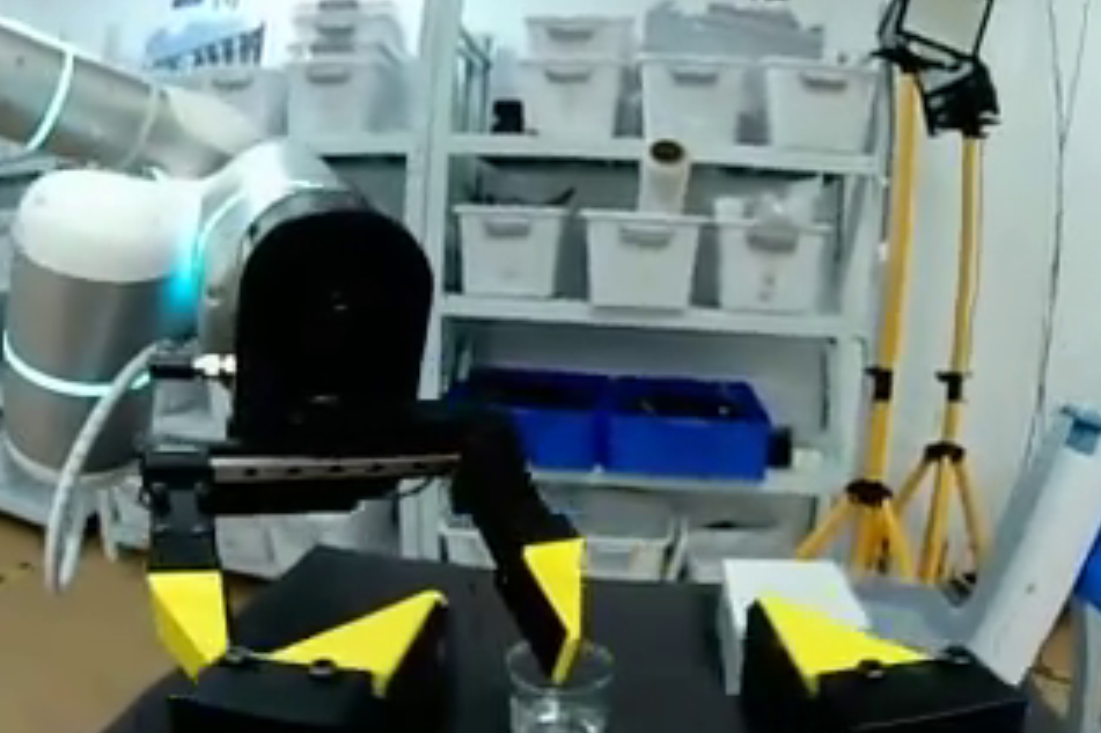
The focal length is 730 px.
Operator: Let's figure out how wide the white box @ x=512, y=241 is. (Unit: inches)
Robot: Approx. 9.6 inches
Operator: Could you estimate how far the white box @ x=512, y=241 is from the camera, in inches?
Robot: Approx. 73.0 inches
